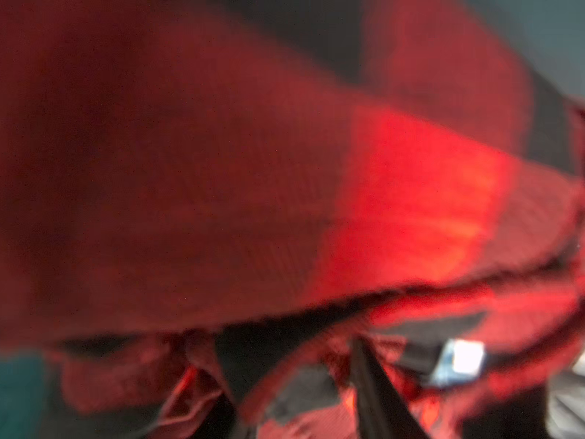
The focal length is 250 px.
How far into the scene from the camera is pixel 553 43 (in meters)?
0.066

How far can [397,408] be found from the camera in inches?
2.47

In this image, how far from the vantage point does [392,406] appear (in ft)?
0.207

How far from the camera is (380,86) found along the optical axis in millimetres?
48

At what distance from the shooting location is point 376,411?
0.068 meters

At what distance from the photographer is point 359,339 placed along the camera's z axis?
88mm

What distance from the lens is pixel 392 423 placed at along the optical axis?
0.194 ft

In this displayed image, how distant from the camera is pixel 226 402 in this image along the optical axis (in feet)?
0.220

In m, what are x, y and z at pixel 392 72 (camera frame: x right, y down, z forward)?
(0.020, -0.027, 0.047)

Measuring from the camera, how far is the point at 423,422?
13.8 centimetres
